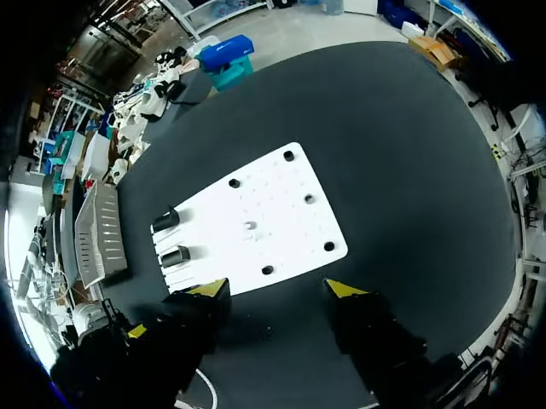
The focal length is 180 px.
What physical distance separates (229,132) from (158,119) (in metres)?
0.507

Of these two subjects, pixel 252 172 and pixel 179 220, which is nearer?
pixel 252 172

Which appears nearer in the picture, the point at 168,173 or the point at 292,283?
the point at 292,283

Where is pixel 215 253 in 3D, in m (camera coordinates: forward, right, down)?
(0.241, -0.087, 0.056)

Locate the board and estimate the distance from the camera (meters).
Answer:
(281, 205), 0.222 meters

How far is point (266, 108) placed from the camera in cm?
24.7

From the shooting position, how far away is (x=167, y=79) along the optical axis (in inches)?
18.10

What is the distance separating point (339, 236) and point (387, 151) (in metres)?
0.134

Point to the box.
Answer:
(98, 234)

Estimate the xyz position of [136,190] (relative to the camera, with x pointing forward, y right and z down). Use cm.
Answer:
(31.8, -32.3, -5.4)

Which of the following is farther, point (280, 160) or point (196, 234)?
point (196, 234)

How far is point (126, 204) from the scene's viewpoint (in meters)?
0.327

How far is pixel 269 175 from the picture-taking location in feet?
0.750

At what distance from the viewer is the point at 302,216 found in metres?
0.215

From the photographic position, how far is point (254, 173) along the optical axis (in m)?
0.234

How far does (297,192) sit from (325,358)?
0.249 metres

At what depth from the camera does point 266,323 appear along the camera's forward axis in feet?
0.736

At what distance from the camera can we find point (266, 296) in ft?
0.744

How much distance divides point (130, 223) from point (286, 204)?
14.51 inches
